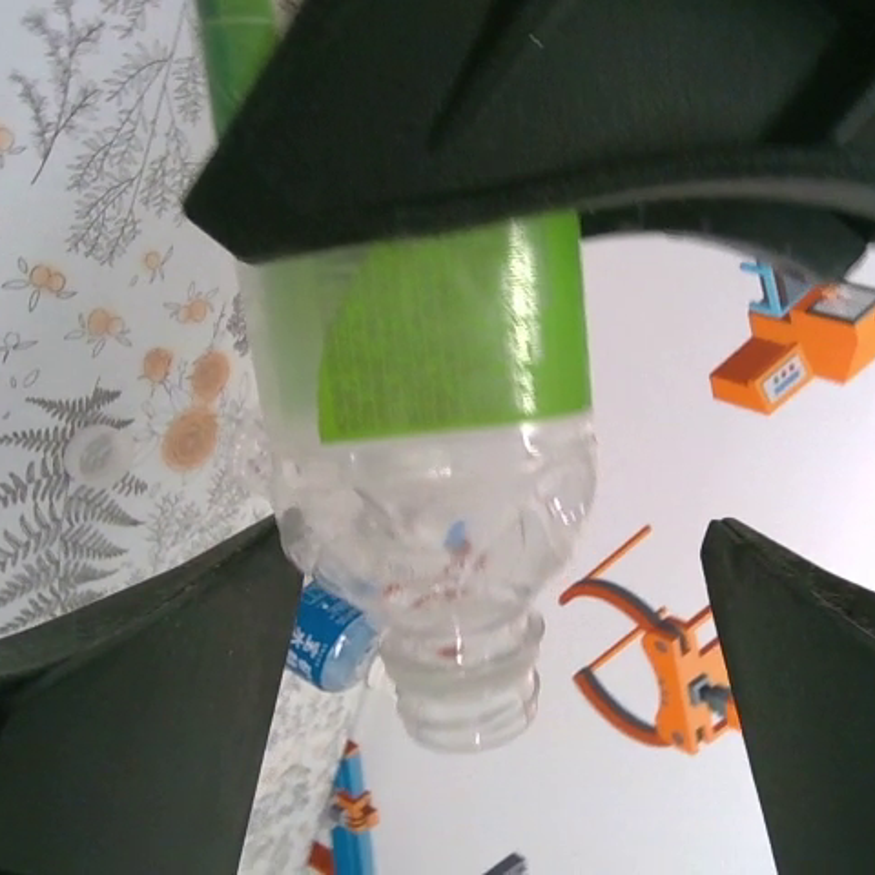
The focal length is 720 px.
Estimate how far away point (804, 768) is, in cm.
9.7
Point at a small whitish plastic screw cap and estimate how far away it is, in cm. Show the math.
Position in the image: (97, 456)
Edges: (84, 483), (112, 428)
Apparent size = √((112 - 84)² + (483 - 428)²) = 62 px
Actual size ≈ 3.2 cm
Depth = focal length · actual size / apparent size = 720 · 3.2 / 62 = 37.2 cm
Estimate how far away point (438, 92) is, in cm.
9.3
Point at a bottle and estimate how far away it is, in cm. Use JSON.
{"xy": [422, 363], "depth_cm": 10.6}
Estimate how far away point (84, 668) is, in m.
0.072
